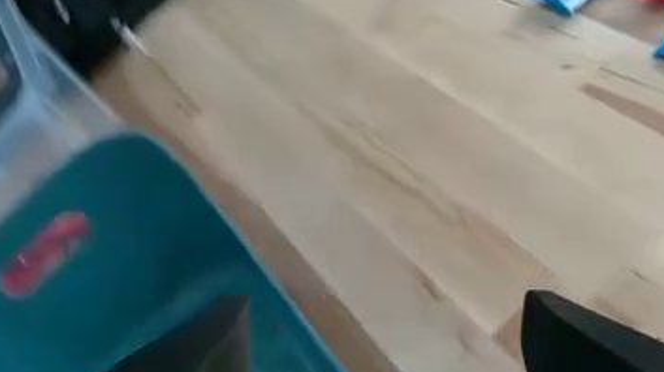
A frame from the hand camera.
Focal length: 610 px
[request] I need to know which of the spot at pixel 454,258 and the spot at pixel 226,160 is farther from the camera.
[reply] Farther: the spot at pixel 226,160
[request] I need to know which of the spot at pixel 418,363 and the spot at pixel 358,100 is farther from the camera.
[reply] Farther: the spot at pixel 358,100
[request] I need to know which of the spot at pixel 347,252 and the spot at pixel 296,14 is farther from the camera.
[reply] Farther: the spot at pixel 296,14
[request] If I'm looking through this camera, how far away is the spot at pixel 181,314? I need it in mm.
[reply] It's 382 mm away.
